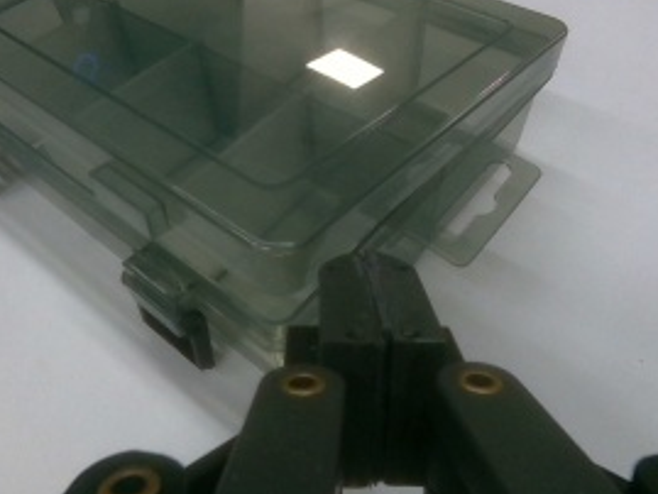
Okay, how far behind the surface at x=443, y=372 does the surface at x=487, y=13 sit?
Close to 0.109 meters.

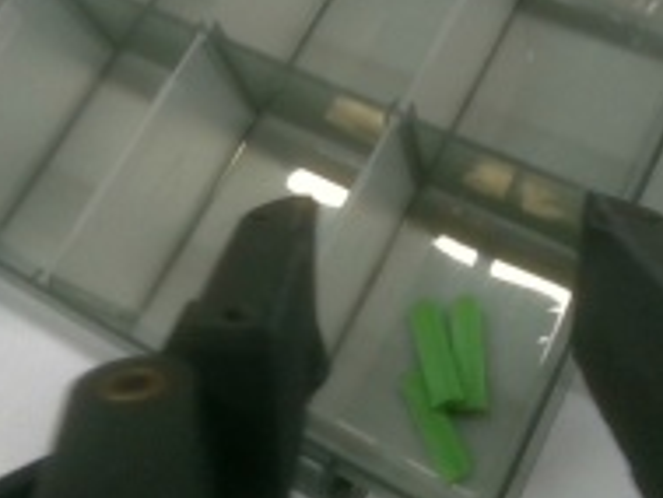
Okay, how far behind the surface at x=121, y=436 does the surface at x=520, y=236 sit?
Close to 0.118 meters.

